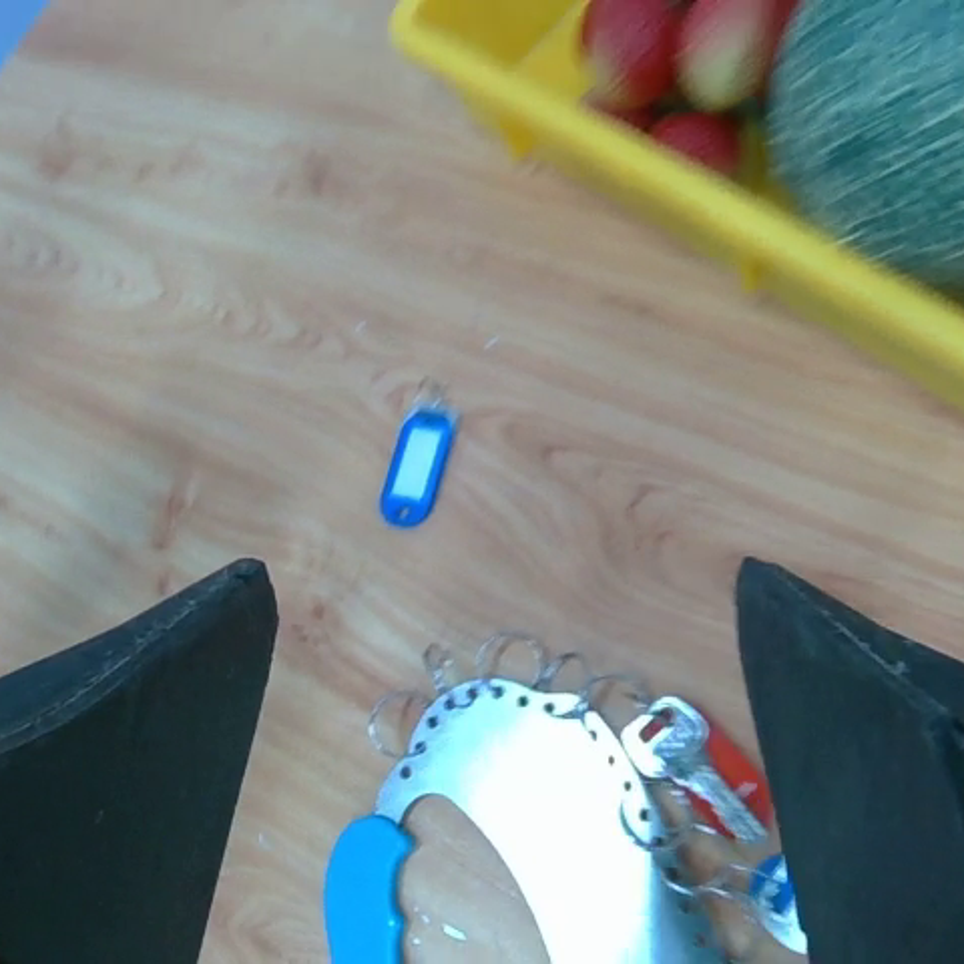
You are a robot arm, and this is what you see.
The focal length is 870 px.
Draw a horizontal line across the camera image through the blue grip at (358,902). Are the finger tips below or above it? In the camera image, the finger tips are above the blue grip at (358,902).
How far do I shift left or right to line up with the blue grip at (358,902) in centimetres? 4.5 centimetres to the left, roughly.
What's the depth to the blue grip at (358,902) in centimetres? Approximately 29.1 centimetres.
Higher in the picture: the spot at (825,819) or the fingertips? The fingertips are higher in the picture.
